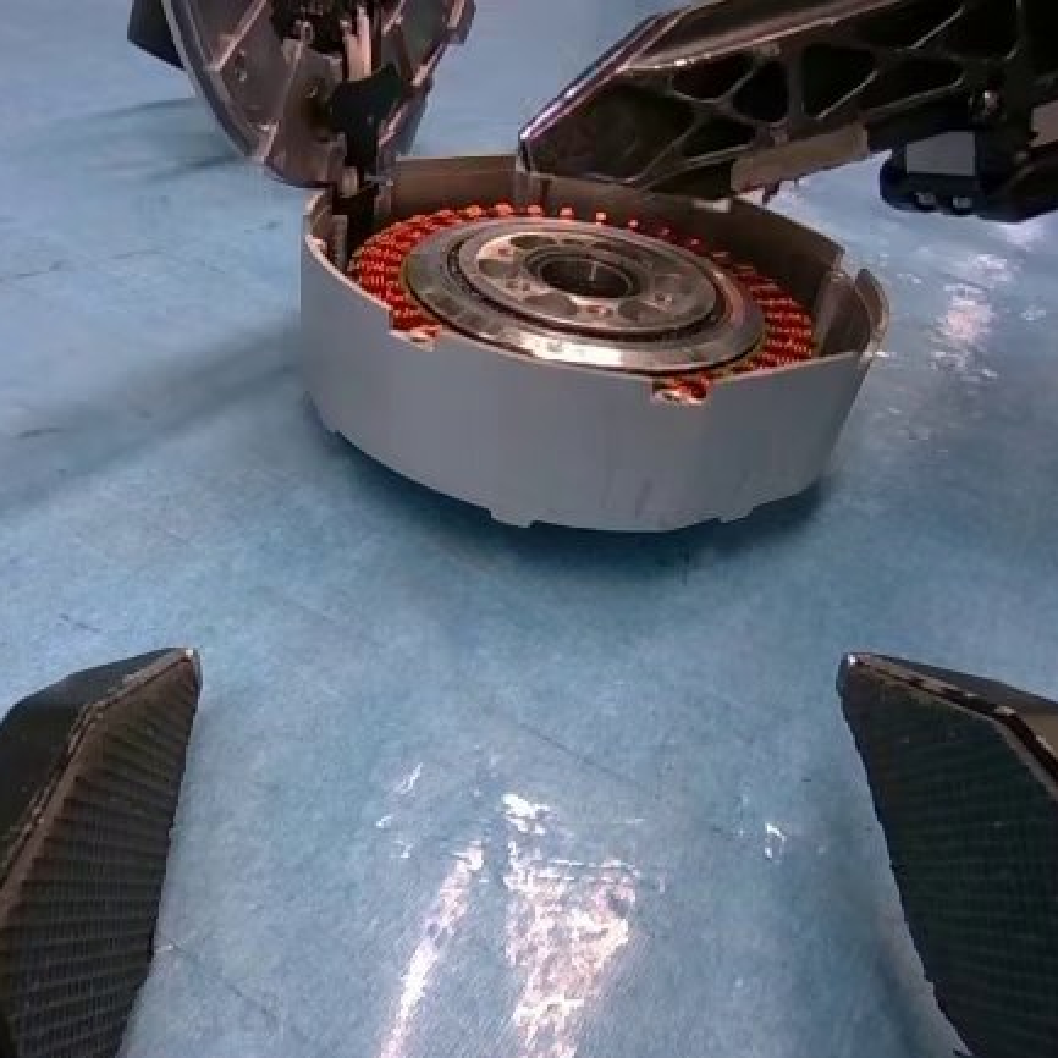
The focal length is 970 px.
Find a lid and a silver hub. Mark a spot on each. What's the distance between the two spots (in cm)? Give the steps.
Lid: at (311, 84), depth ~ 14.9 cm
Silver hub: at (546, 269), depth ~ 15.9 cm
Gap in the image plane ~ 4.6 cm
Depth gap = 15.9 - 14.9 = 1.0 cm
Straight-line distance = sqrt(gap in the image plane**2 + depth gap**2) = sqrt(4.6**2 + 1.0**2) = 4.7 cm
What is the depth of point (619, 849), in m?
0.108
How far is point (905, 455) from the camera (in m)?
0.187
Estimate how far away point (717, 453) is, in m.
0.129
